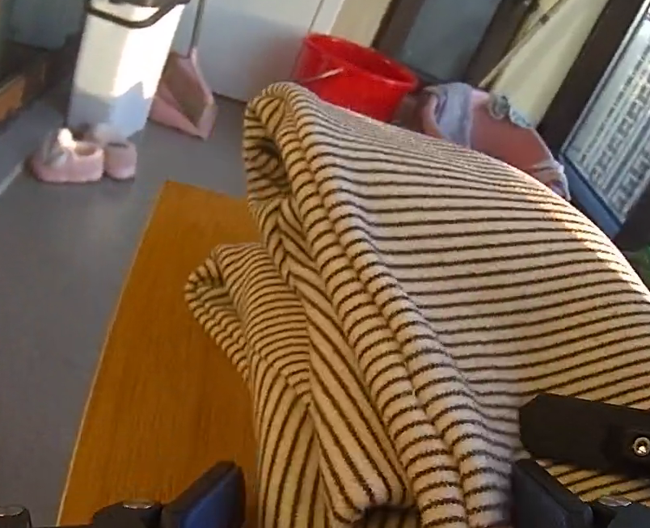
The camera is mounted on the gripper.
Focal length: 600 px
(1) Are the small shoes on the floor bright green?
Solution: No, they are pink.
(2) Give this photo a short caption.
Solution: Folded striped fabric in a sunlit room
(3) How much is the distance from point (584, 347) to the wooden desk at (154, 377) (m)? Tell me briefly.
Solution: Roughly 0.142 meters in a straight line.
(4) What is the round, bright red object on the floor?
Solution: A bucket
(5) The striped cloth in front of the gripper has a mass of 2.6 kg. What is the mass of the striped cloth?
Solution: The striped cloth has a mass of 2.6 kg.
